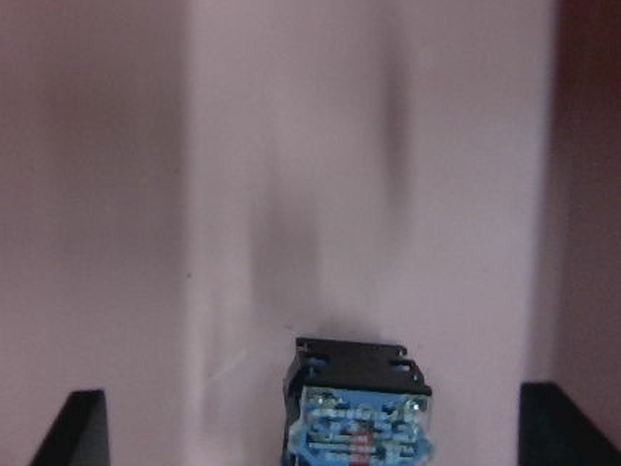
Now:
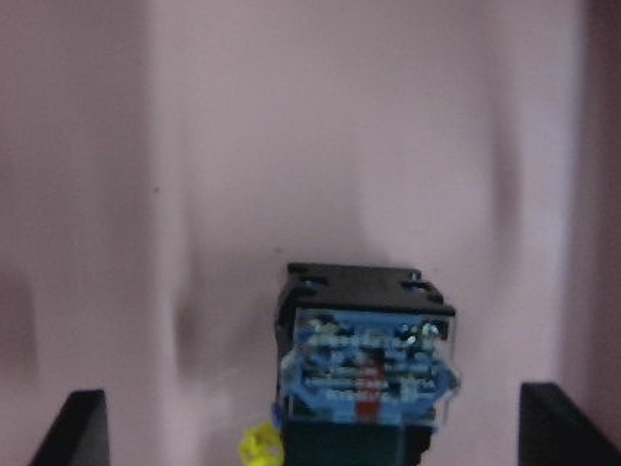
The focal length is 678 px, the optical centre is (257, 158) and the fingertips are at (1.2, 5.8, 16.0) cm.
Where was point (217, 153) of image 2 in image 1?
[241, 246]
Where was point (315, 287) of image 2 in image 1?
[319, 366]
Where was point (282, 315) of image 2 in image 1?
[290, 387]
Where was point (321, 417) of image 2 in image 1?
out of view
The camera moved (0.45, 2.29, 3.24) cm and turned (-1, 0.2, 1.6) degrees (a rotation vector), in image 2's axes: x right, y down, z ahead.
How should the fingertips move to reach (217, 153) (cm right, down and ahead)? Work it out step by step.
In image 1: (241, 246)
Lens distortion: small
Without the rotation = (241, 246) rotated by (1, -0.2, -1.6) degrees = (241, 234)
Parallax in y = 234 − 153 = 81 px
Pixels from centre = 234 − 158 = 76 px
Depth = (focal length × move down − pixels from centre × move ahead) ÷ parallax = (678 × 2.29 − 76 × 3.24) ÷ 81 = (1552.62 − 246.24) ÷ 81 = 1306.38 ÷ 81 = 16.1 cm
Right of the camera = (x − centre x) × depth ÷ focal length = (217 − 257) × 16.1 ÷ 678 = -0.9 cm
Down from the camera = (y − centre y) × depth ÷ focal length = (153 − 158) × 16.1 ÷ 678 = -0.1 cm
From the fingertips = (right, down, depth) − fingertips = (-0.9, -0.1, 16.1) − (1.2, 5.8, 16.0) = (-2.1, -5.9, 0.1) cm
Is that point where the fingertips would close? no
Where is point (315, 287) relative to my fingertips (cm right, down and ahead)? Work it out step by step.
In image 1: (319, 366)
Lens distortion: small
Without the rotation = (319, 366) rotated by (1, -0.2, -1.6) degrees = (322, 351)
Parallax in y = 351 − 287 = 64 px
Pixels from centre = 351 − 158 = 193 px
Depth = (focal length × move down − pixels from centre × move ahead) ÷ parallax = (678 × 2.29 − 193 × 3.24) ÷ 64 = (1552.62 − 625.32) ÷ 64 = 927.3 ÷ 64 = 14.5 cm
Right of the camera = (x − centre x) × depth ÷ focal length = (315 − 257) × 14.5 ÷ 678 = 1.2 cm
Down from the camera = (y − centre y) × depth ÷ focal length = (287 − 158) × 14.5 ÷ 678 = 2.8 cm
From the fingertips = (right, down, depth) − fingertips = (1.2, 2.8, 14.5) − (1.2, 5.8, 16.0) = (0.0, -3.0, -1.5) cm
Is that point where the fingertips would close? no
